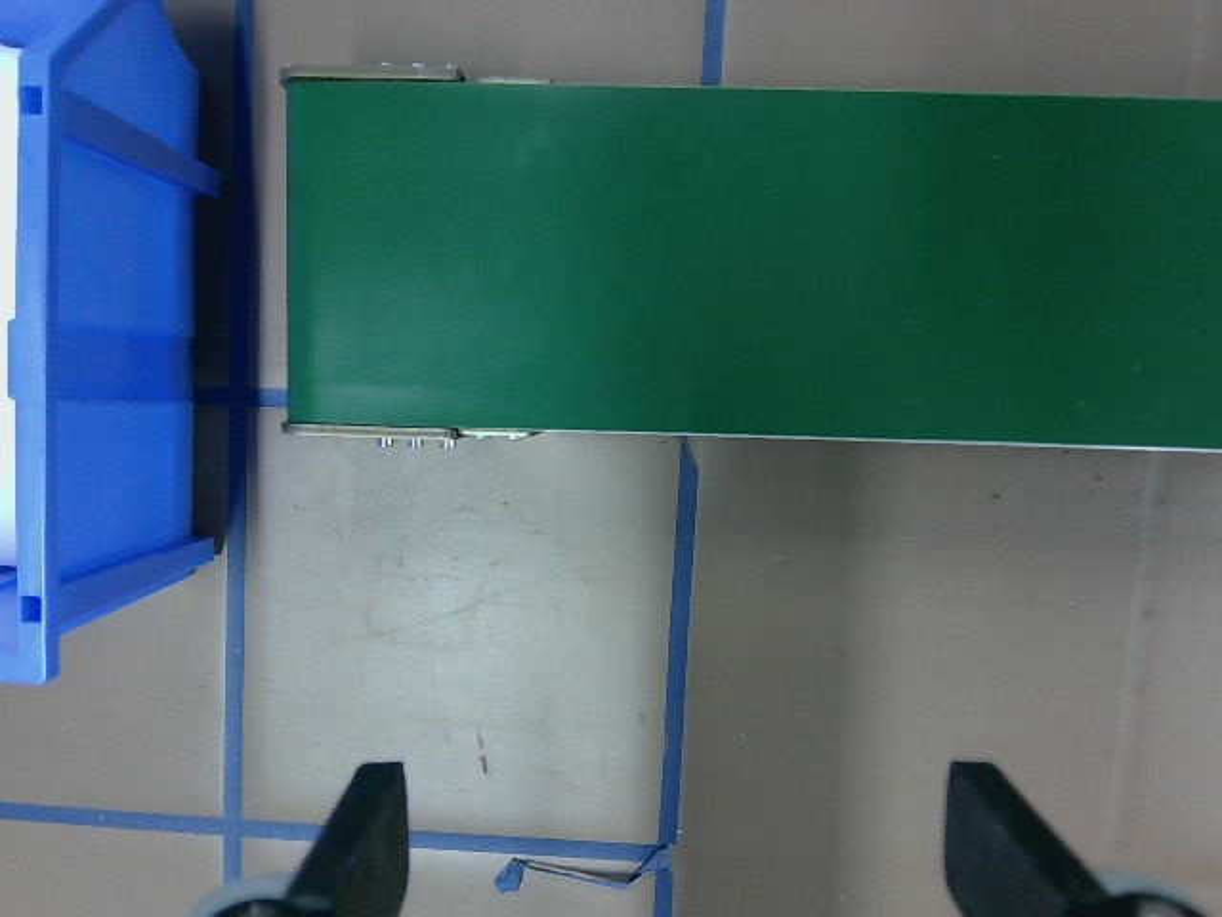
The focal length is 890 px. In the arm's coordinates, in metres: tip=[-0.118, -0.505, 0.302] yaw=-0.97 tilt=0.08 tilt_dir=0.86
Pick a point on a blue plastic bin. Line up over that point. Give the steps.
Blue plastic bin: at (111, 176)
Spot straight below the gripper: (657, 548)
Offset right in the image ~ -0.229 m
Offset up in the image ~ 0.176 m
Image right, in the arm's axes = (cos(yaw), sin(yaw)) = (cos(-0.97), sin(-0.97)) = (0.565, -0.825)
Image up, in the arm's axes = (-sin(yaw), cos(yaw)) = (0.825, 0.565)
Move = offset right * image right + offset up * image up = -0.229 * (0.565, -0.825) + 0.176 * (0.825, 0.565) = (0.016, 0.288) m
Goal = tip + move = (-0.118, -0.505) + (0.016, 0.288) = (-0.102, -0.217) m
Distance to move = sqrt(0.016**2 + 0.288**2) = 0.288 m
Already lined up (within 0.02 m)? 0.288 >= 0.02, so no
